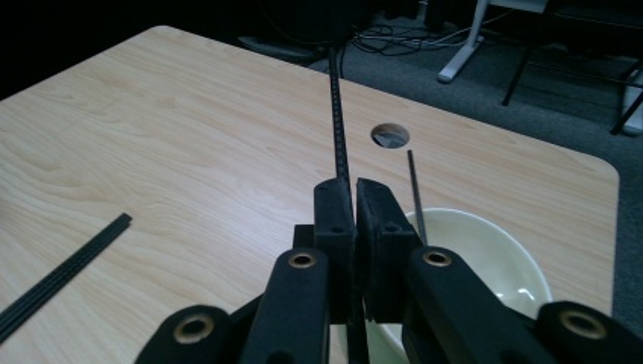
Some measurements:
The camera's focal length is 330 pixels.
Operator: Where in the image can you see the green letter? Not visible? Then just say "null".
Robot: null
Operator: Which of pixel (228,342) or pixel (478,85) is the shorter distance from the camera?
Robot: pixel (228,342)
Operator: Which is more close to camera, the cream bowl at (486,258) or pixel (266,217)? Not visible? Then just say "null".
Robot: the cream bowl at (486,258)
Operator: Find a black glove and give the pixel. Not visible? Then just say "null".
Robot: null
